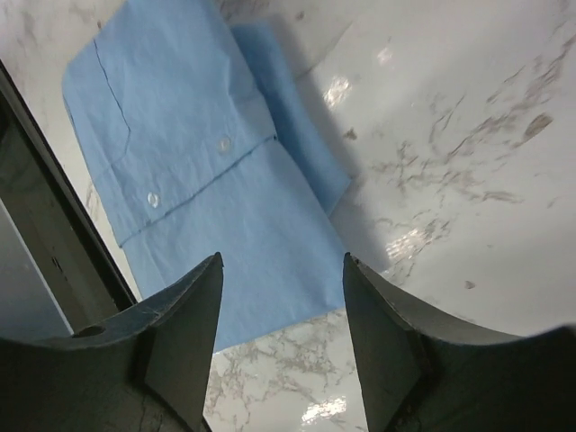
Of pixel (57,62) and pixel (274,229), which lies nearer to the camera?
Pixel (274,229).
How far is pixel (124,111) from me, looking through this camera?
Roughly 27.1cm.
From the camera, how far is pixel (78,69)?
Roughly 29.1cm.
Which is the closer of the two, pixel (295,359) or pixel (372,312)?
Pixel (372,312).
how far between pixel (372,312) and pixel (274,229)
Roughly 14.5cm.
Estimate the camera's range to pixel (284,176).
Roughly 22.5cm.
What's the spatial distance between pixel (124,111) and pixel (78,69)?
Roughly 6.6cm.
